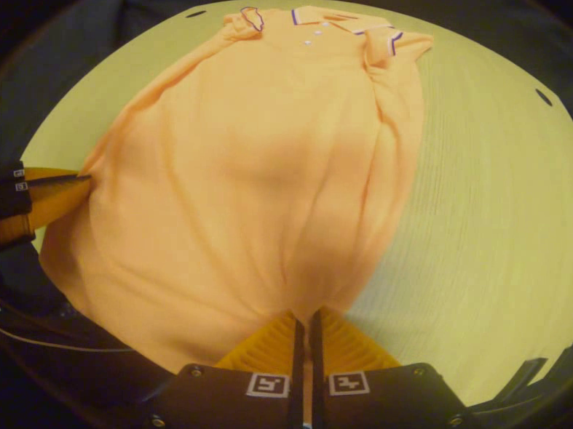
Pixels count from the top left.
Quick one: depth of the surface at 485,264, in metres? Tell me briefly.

Relative to the camera, the surface at 485,264 sits at a depth of 0.129 metres.

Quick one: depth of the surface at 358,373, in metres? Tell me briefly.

Relative to the camera, the surface at 358,373 sits at a depth of 0.065 metres.

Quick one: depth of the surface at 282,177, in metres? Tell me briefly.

Relative to the camera, the surface at 282,177 sits at a depth of 0.158 metres.

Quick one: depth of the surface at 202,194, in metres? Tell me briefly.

Relative to the camera, the surface at 202,194 sits at a depth of 0.159 metres.

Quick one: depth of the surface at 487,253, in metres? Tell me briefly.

Relative to the camera, the surface at 487,253 sits at a depth of 0.131 metres.

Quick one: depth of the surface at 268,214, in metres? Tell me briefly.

Relative to the camera, the surface at 268,214 sits at a depth of 0.154 metres.

